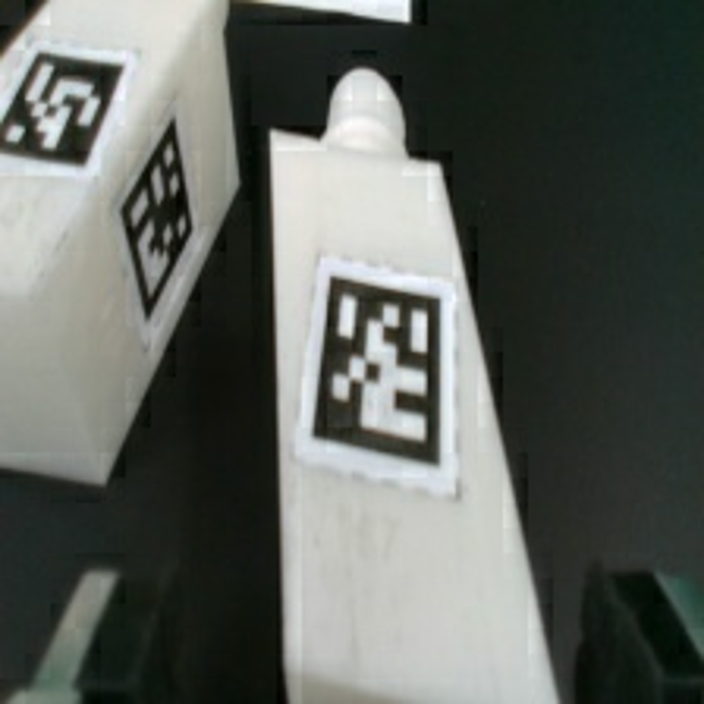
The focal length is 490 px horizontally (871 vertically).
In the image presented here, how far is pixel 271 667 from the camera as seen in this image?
3.83 inches

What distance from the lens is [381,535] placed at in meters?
0.070

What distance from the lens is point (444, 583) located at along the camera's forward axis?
67mm

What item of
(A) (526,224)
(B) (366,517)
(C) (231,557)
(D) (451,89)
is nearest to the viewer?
(B) (366,517)

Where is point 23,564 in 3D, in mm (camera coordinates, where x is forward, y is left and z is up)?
(103, 69, -25)

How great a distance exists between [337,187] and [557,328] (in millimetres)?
69

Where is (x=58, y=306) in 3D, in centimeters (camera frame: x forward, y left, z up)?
(9.0, 5.4, 0.4)

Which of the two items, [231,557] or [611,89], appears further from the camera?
[611,89]

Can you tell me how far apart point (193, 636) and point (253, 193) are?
0.251 feet

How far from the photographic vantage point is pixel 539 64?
0.180 meters

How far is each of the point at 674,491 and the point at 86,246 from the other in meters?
0.130

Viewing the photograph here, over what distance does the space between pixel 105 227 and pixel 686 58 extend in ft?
0.654

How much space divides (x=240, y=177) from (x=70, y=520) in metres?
0.071

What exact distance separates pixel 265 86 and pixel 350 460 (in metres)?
0.116

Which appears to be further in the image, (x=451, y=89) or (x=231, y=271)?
(x=451, y=89)

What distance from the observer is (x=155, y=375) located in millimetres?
122

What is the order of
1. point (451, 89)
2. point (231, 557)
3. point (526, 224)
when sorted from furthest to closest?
point (451, 89) → point (526, 224) → point (231, 557)

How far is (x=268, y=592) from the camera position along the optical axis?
0.337 ft

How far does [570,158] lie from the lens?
0.160 m

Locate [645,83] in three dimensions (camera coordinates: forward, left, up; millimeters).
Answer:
(178, -103, 53)

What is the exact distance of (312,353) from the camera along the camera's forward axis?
82mm

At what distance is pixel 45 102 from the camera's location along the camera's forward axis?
0.104 meters

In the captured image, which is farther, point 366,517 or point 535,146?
point 535,146
